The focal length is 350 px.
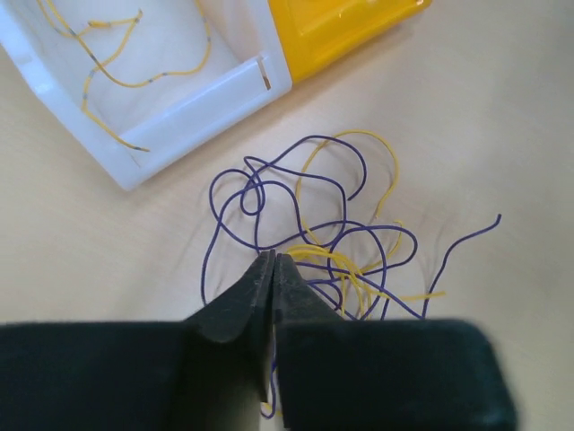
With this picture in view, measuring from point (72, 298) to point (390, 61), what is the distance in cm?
27.3

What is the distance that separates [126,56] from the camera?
0.780 feet

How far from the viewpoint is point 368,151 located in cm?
25.0

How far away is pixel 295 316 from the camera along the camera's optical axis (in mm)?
81

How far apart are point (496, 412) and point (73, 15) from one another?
1.008 feet

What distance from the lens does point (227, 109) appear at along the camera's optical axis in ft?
0.681

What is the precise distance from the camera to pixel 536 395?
9.45 inches

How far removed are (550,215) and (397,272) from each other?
12.8cm

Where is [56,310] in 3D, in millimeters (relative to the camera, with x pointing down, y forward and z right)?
(55, 214, -143)

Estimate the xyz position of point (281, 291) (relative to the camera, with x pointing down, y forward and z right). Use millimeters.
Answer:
(20, 99, -2)

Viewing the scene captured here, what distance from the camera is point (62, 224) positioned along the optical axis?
22.1 centimetres

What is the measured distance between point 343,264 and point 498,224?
0.121 metres

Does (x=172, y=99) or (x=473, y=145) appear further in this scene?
(x=473, y=145)

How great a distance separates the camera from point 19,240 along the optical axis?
217 millimetres

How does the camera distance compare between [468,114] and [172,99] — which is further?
[468,114]

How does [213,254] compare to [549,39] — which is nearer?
[213,254]

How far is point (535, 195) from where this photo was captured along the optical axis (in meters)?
0.260

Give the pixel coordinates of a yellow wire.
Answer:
(134, 85)
